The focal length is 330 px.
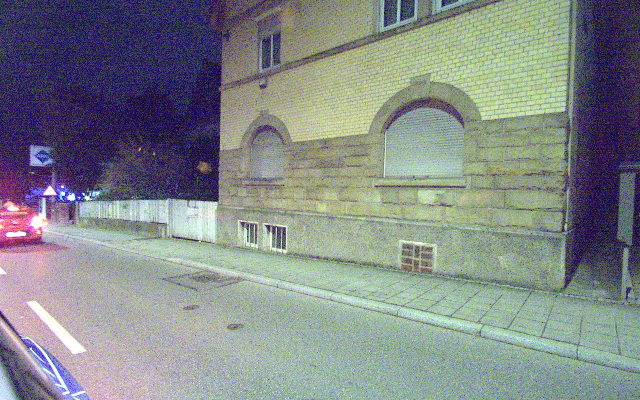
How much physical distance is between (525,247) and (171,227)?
12.1m

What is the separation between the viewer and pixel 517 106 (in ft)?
17.5

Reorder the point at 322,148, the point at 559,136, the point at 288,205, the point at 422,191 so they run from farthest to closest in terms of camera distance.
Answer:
the point at 288,205 → the point at 322,148 → the point at 422,191 → the point at 559,136

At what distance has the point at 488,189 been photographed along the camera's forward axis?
5644mm

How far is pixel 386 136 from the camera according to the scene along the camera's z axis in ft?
23.4

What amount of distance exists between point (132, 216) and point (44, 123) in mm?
17944

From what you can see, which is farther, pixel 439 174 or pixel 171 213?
pixel 171 213

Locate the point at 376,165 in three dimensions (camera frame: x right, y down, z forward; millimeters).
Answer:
(1291, -694, 7040)

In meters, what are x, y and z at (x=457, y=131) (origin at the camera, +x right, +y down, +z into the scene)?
(2.65, -1.21, 6.17)

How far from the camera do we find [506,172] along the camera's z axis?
17.9 feet

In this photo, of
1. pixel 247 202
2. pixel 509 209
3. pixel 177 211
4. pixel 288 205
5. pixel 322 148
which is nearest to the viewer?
pixel 509 209

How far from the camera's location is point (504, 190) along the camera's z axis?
5468 millimetres

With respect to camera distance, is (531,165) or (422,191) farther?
(422,191)

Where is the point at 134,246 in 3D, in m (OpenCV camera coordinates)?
(-6.23, 1.58, 11.46)

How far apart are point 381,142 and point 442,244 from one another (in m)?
2.37

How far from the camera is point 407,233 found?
6469mm

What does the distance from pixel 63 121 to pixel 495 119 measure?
35417 millimetres

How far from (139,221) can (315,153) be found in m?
10.8

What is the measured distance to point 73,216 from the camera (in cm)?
2563

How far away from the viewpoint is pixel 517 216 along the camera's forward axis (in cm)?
531

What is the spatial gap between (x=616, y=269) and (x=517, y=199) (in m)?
2.81

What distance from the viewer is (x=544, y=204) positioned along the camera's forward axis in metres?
5.09

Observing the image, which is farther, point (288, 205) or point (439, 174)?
point (288, 205)
